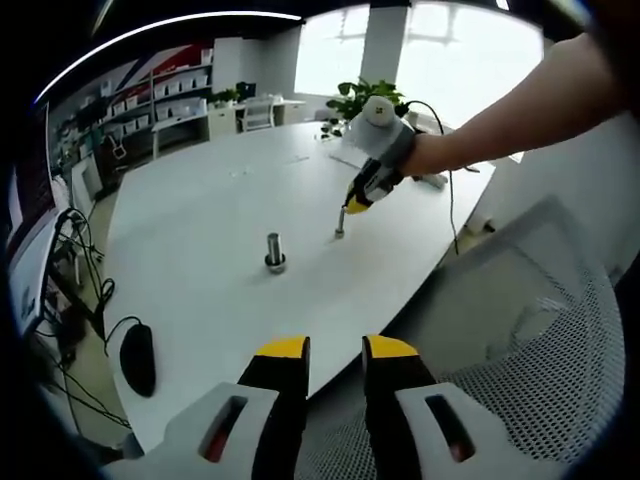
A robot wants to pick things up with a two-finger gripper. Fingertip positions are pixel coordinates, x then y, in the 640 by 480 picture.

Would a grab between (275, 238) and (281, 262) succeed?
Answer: Yes

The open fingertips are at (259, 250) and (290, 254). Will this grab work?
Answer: Yes

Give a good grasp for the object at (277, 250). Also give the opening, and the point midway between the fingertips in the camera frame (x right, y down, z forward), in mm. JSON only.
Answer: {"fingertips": [[262, 254], [287, 248]], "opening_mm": 42, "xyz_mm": [-89, 15, 330]}

